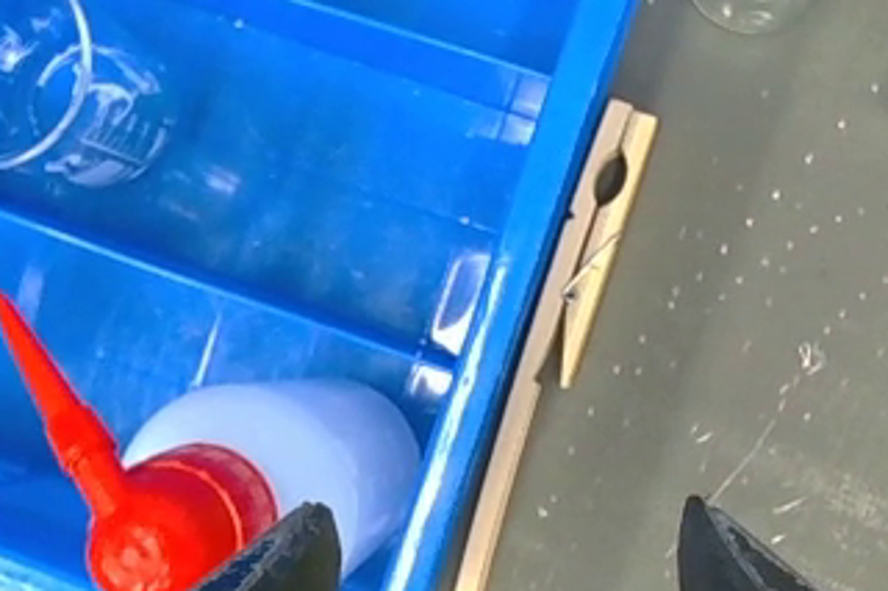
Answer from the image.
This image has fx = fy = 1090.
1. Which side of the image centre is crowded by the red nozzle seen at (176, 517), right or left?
left
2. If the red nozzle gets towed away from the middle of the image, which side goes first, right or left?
left
